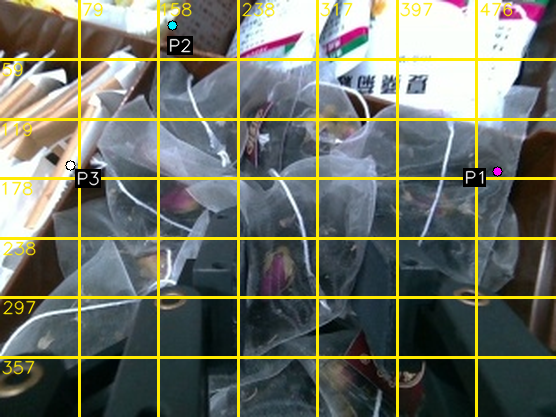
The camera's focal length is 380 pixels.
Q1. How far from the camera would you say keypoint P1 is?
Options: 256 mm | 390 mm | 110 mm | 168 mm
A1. 110 mm

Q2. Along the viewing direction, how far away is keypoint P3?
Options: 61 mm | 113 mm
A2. 113 mm

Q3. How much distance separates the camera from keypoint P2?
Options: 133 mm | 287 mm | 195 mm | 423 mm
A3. 133 mm

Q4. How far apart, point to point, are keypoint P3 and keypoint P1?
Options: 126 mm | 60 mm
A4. 126 mm

